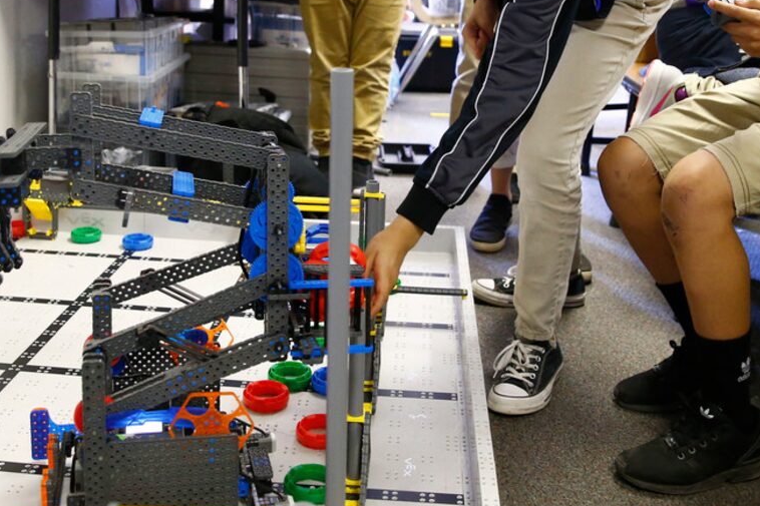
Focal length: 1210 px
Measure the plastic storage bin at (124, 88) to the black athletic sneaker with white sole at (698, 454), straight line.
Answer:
About 169.0 centimeters apart.
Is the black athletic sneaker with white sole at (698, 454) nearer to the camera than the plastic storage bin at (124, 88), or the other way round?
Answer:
The nearer one is the black athletic sneaker with white sole.
